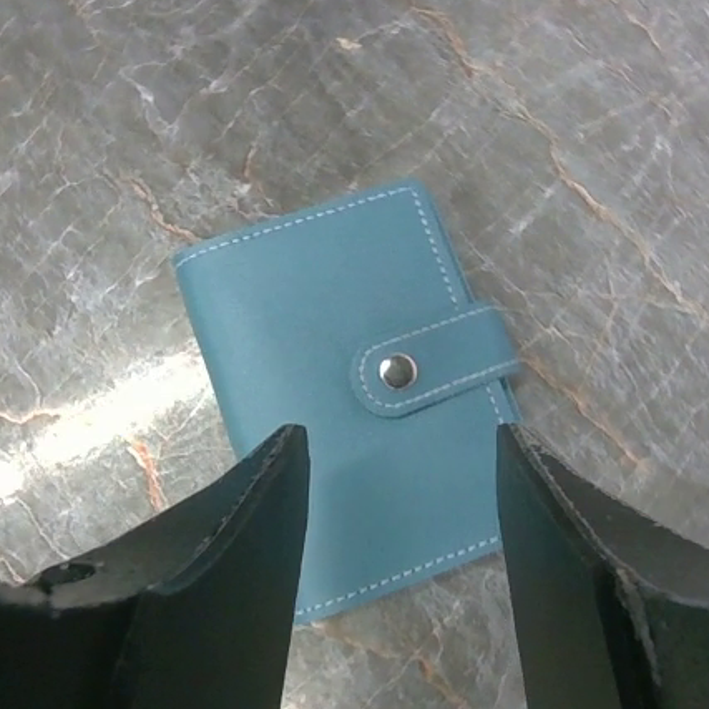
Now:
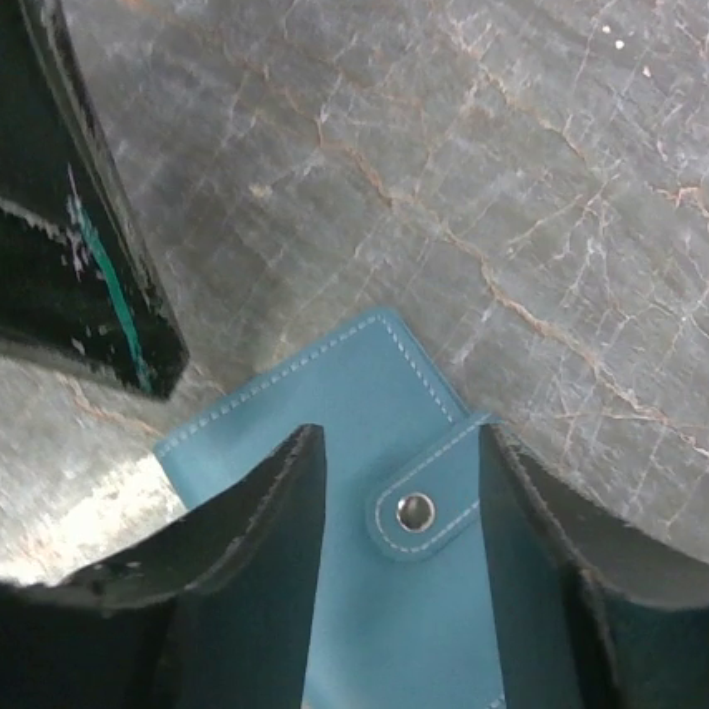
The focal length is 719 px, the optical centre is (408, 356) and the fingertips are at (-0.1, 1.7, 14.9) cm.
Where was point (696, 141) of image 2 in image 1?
out of view
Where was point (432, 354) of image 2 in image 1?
[480, 225]
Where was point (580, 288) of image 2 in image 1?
[642, 180]
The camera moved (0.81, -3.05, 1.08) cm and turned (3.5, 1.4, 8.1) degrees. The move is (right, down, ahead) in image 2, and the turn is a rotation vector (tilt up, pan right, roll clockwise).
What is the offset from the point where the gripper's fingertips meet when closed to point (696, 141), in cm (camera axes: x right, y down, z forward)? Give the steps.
Match in image 1: out of view, so can't triangulate
Depth by eye ≈ 23.5 cm
Right of the camera = (x − centre x) × depth ÷ focal length = (696 − 408) × 23.5 ÷ 719 = 9.4 cm
Down from the camera = (y − centre y) × depth ÷ focal length = (141 − 356) × 23.5 ÷ 719 = -7.0 cm
Offset = (right, down, depth) − fingertips = (9.4, -7.0, 23.5) − (-0.1, 1.7, 14.9) = (9.5, -8.7, 8.6) cm
Between the fingers? no
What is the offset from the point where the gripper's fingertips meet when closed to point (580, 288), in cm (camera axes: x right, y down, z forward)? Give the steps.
Match in image 1: (642, 180)
Lens distortion: small
Without the rotation = (642, 180) rotated by (-3.5, -1.4, -8.1) degrees = (596, 198)
Shift in y = 198 − 288 = -90 px
Pixels from centre = 198 − 356 = -158 px
Depth = (focal length × move down − pixels from centre × move ahead) ÷ shift = (719 × (-3.05) − (-158) × 1.08) ÷ (-90) = (-2192.95 − (-170.64)) ÷ (-90) = -2022.31 ÷ (-90) = 22.5 cm
Right of the camera = (x − centre x) × depth ÷ focal length = (580 − 408) × 22.5 ÷ 719 = 5.4 cm
Down from the camera = (y − centre y) × depth ÷ focal length = (288 − 356) × 22.5 ÷ 719 = -2.1 cm
Offset = (right, down, depth) − fingertips = (5.4, -2.1, 22.5) − (-0.1, 1.7, 14.9) = (5.5, -3.8, 7.6) cm
Between the fingers? no
